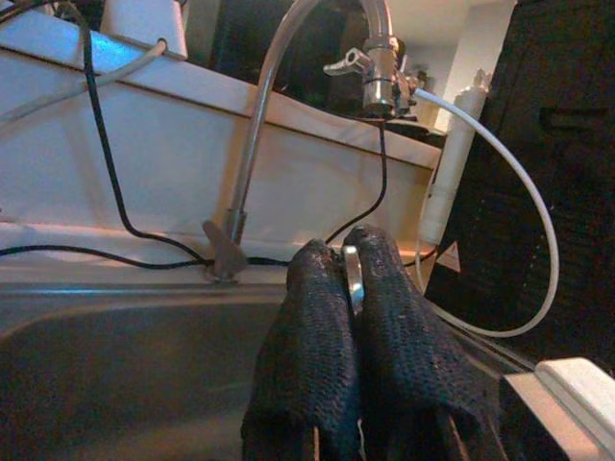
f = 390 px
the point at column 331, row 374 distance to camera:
5.7 centimetres
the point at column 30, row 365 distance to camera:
30.8 centimetres
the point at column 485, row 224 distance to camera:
52.5 centimetres
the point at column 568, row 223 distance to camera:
44.5 centimetres
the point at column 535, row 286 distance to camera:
46.9 centimetres
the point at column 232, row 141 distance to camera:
47.4 centimetres
